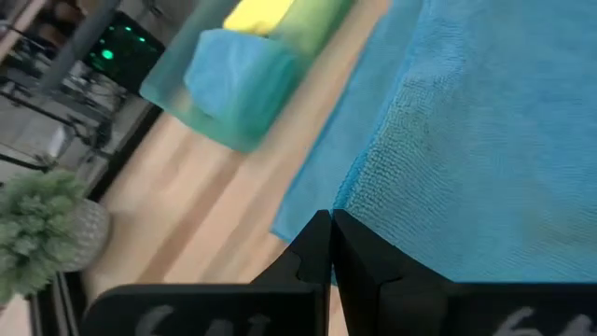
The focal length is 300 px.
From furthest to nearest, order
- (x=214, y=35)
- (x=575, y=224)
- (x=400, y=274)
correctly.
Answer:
(x=214, y=35), (x=575, y=224), (x=400, y=274)

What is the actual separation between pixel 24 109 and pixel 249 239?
11.824ft

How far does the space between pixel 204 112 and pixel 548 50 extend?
0.322 m

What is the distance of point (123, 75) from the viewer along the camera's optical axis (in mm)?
2478

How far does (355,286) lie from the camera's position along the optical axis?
0.074 m

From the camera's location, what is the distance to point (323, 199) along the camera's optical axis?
0.840 ft

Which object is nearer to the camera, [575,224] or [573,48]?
[575,224]

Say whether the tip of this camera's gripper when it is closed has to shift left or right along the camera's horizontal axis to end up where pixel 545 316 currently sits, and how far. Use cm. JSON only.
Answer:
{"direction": "right", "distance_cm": 1.9}

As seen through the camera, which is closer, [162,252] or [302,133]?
[302,133]

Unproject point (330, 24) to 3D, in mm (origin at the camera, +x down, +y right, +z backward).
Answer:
(-165, 33, -340)

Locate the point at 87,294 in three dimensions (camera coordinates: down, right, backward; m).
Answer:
(0.160, -0.277, -0.387)

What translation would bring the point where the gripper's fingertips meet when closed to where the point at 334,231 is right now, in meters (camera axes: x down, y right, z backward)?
(-0.001, 0.000, 0.020)

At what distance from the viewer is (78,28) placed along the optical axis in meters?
2.368

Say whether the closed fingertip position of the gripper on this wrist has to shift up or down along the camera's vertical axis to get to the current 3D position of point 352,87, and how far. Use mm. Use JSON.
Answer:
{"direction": "up", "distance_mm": 98}

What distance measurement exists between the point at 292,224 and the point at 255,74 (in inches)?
6.03

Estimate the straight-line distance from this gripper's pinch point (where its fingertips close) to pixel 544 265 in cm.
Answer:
12.6

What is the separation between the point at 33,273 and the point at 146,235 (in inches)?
4.64

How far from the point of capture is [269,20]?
34.3cm

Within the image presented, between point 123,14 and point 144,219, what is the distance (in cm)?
262.0

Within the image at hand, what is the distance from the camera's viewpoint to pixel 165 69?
0.400 metres

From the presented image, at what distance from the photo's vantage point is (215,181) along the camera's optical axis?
34.2 cm

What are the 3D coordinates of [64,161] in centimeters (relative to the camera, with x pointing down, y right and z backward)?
(-9.4, -223.1, -281.9)

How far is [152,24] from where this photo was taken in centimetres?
283.4

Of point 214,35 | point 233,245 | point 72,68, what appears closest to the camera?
point 233,245

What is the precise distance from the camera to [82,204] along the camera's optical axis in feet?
1.259

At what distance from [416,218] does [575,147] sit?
117 mm
